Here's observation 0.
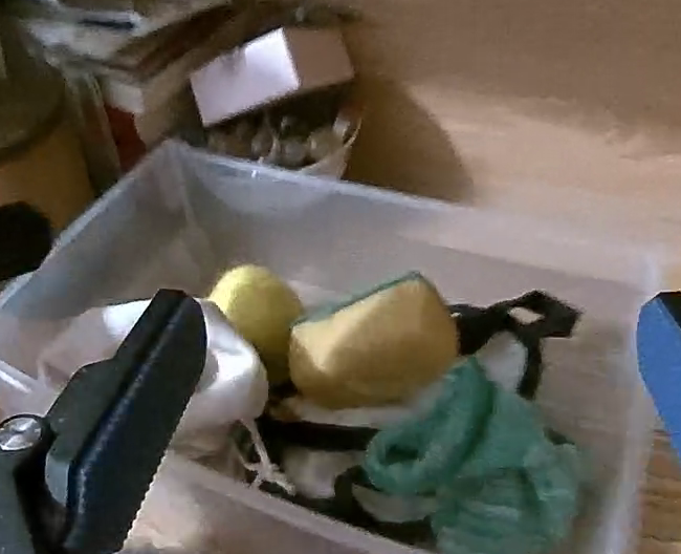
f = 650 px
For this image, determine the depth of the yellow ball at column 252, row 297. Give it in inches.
12in
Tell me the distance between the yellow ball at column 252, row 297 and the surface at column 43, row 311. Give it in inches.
4in
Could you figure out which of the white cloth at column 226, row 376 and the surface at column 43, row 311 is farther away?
the surface at column 43, row 311
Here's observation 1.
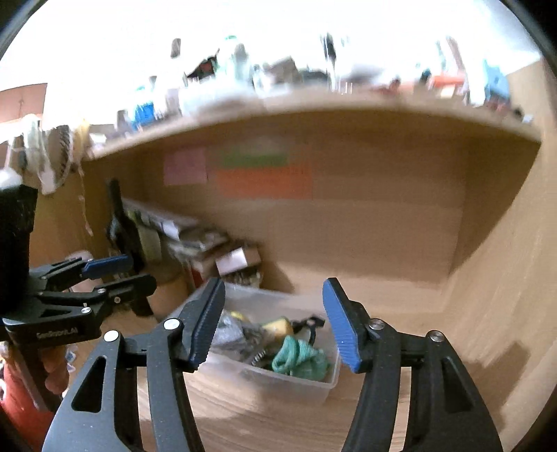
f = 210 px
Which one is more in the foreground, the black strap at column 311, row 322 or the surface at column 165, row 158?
the black strap at column 311, row 322
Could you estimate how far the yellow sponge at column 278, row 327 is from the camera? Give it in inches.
11in
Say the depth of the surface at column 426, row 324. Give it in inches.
12in
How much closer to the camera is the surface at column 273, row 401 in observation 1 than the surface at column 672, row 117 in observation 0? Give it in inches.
4in
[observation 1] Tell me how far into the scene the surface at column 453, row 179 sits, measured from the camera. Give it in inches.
11in
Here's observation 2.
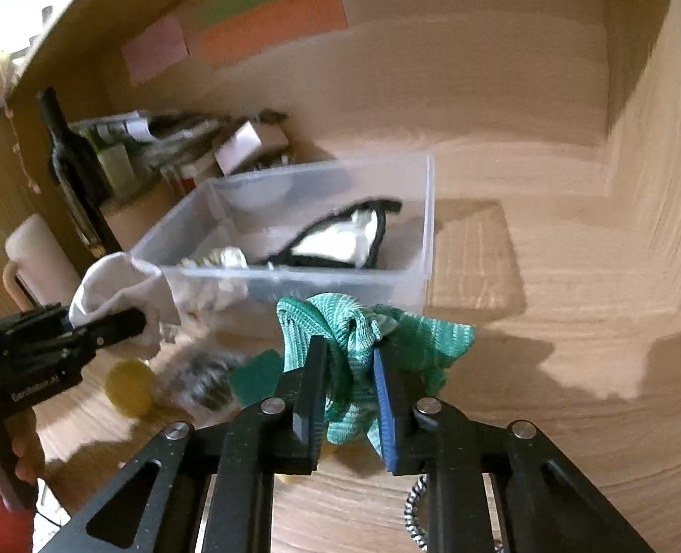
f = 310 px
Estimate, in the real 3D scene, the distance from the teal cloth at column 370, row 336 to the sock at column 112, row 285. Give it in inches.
7in
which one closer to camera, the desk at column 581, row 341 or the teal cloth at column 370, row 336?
the teal cloth
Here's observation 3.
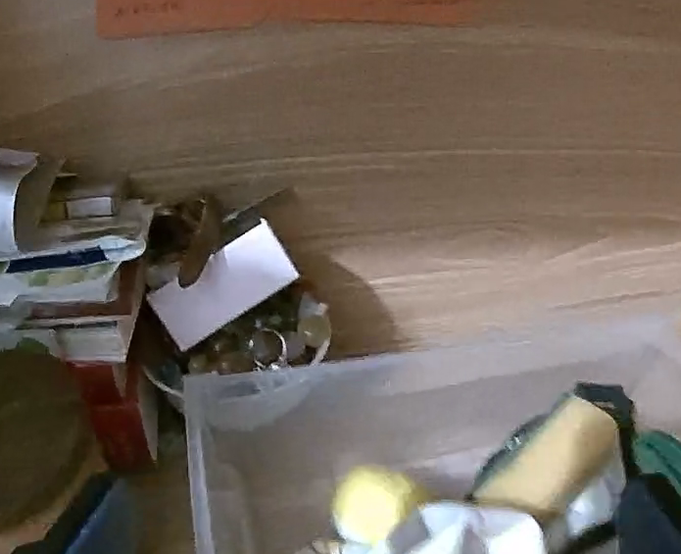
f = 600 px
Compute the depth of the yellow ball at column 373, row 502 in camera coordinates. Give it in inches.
9in
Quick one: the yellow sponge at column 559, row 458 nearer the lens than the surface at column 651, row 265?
yes
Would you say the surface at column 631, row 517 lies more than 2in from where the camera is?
yes
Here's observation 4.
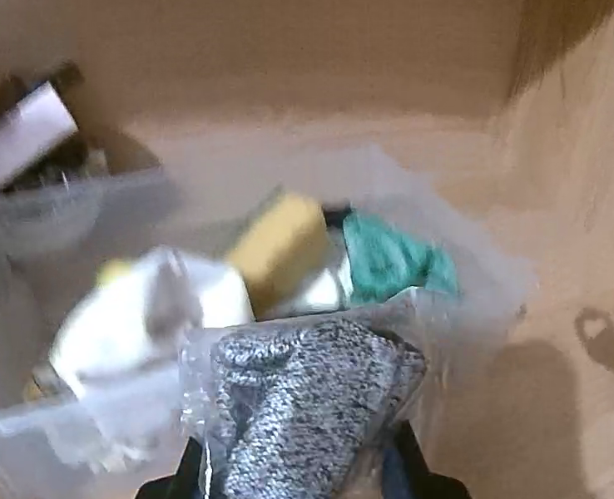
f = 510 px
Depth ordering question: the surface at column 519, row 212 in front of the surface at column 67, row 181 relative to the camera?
no
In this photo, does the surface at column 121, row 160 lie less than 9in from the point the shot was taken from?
no
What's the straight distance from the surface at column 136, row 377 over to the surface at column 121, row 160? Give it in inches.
11in
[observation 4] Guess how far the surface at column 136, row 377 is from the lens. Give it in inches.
6in
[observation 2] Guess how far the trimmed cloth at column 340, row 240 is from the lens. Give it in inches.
10in
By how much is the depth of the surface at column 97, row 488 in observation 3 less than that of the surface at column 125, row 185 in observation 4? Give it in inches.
7in
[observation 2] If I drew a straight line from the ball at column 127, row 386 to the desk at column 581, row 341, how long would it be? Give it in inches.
13in
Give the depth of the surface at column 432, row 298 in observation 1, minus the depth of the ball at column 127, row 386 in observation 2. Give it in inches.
7in
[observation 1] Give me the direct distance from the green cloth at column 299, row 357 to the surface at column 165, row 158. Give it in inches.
21in
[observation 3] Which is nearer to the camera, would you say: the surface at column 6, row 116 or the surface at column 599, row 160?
the surface at column 6, row 116
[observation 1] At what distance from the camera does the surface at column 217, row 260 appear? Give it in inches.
17in
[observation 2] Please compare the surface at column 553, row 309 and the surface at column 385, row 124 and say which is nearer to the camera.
the surface at column 553, row 309
